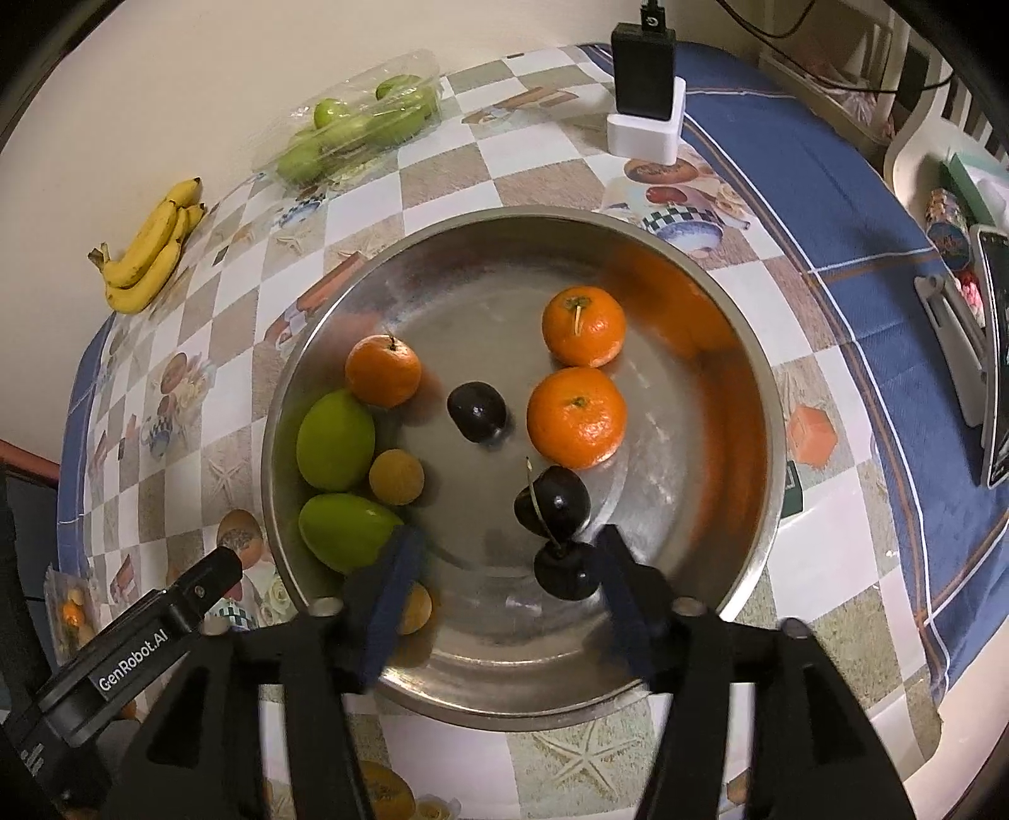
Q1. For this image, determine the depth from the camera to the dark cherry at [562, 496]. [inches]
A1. 5.6

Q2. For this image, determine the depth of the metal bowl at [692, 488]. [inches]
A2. 6.0

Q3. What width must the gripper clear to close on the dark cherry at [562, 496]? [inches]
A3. 1.1

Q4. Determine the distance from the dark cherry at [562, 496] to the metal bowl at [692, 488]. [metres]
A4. 0.060

